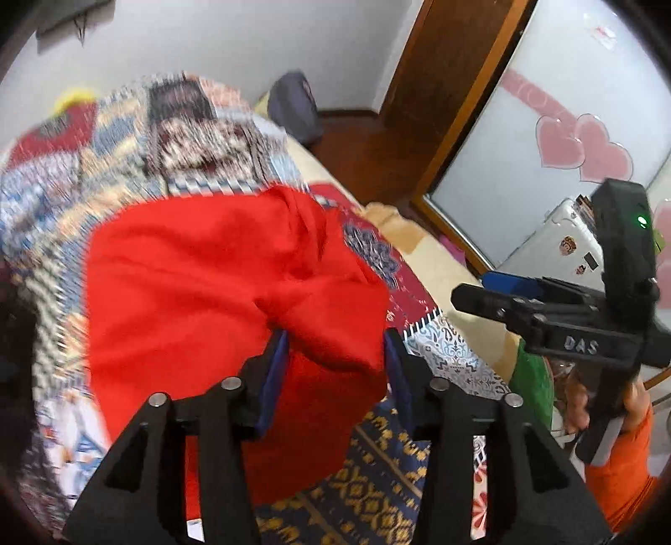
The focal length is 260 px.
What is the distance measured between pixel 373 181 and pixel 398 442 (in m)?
1.313

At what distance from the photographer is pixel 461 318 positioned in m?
0.297

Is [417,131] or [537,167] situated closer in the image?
[537,167]

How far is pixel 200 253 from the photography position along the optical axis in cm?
16.5

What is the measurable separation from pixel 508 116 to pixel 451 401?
106.7 cm

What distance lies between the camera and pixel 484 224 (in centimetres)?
100.1

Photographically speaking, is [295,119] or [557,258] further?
[295,119]

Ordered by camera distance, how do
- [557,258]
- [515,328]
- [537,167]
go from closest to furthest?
[515,328] < [557,258] < [537,167]

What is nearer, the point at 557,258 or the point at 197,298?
the point at 197,298

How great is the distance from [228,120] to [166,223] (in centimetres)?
38.2

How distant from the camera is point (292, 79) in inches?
43.99

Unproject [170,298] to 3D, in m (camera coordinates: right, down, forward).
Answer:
(-0.112, 0.019, 0.147)

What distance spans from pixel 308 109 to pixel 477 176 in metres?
0.948

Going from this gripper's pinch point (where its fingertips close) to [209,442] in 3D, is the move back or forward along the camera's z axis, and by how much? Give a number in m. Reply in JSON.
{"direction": "back", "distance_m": 0.080}

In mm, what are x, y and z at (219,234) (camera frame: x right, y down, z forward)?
(-84, -25, 170)

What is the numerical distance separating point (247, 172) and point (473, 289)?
400 millimetres

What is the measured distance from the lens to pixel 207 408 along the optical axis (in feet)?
0.206

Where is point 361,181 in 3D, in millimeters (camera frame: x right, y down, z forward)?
(131, -462, 1285)

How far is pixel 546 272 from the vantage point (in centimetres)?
54.7

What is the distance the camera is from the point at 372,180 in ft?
4.345

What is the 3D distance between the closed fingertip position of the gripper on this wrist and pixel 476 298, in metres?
0.096

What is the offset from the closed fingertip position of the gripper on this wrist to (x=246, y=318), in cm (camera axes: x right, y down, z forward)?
(-5.9, -0.3, 2.9)

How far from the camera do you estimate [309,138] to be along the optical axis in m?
1.287

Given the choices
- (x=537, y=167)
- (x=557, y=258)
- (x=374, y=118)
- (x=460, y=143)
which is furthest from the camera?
(x=374, y=118)

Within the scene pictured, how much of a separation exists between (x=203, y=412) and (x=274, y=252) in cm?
13.3

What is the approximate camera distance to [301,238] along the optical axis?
0.191 metres

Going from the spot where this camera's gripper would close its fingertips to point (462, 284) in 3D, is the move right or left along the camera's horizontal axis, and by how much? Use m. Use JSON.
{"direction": "right", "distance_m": 0.087}
